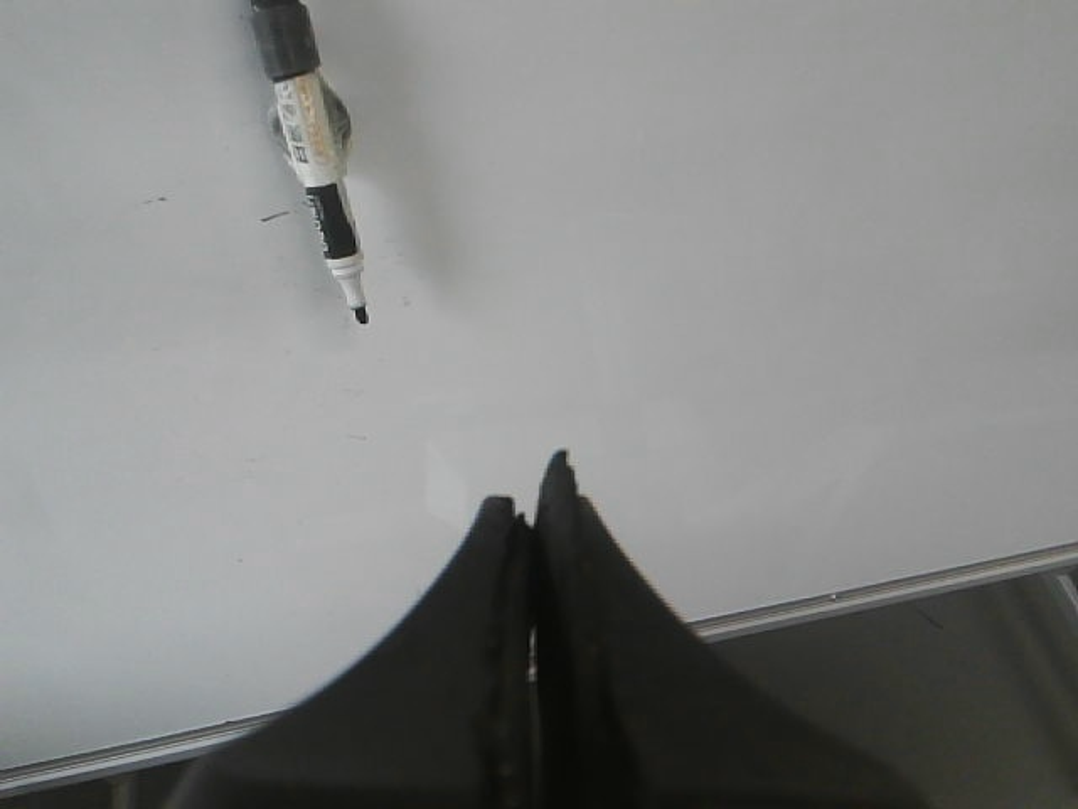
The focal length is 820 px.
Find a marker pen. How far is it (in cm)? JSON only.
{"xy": [312, 127], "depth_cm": 30.1}
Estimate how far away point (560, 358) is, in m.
0.391
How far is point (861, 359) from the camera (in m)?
0.428
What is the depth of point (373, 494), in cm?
39.8
